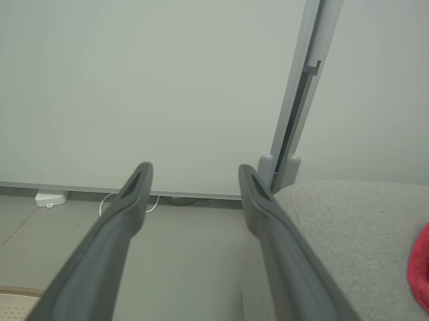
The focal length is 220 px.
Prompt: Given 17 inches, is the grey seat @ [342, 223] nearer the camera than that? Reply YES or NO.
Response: YES

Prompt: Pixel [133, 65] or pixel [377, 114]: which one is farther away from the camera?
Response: pixel [377, 114]

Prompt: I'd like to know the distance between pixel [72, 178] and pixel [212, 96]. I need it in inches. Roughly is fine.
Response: approx. 20 inches

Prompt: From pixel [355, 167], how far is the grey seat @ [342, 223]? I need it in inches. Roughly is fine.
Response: approx. 19 inches

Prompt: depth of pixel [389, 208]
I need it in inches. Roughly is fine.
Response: approx. 12 inches

